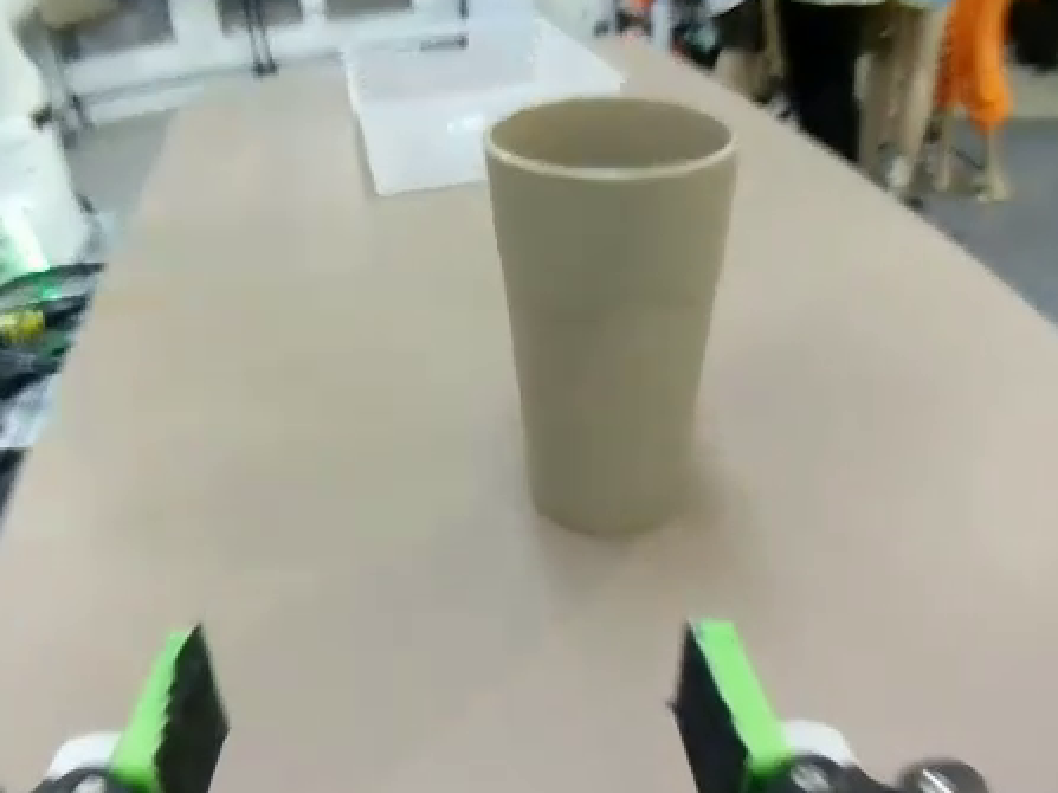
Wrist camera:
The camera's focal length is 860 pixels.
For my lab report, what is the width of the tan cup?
approximately 2.8 inches
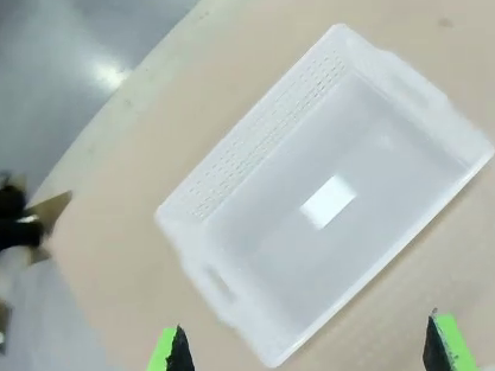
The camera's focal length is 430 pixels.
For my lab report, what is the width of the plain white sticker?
approximately 1.3 inches
